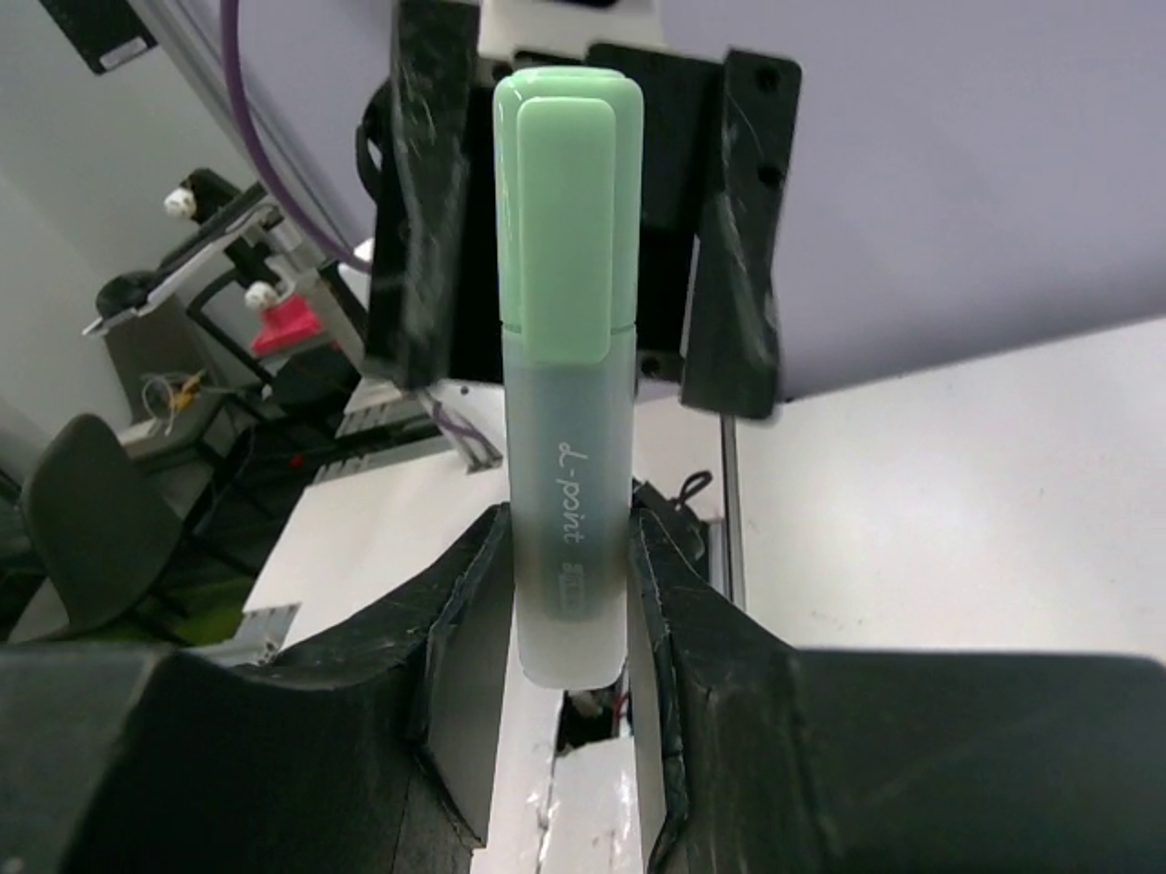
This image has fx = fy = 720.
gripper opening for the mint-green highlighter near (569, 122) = 2 centimetres
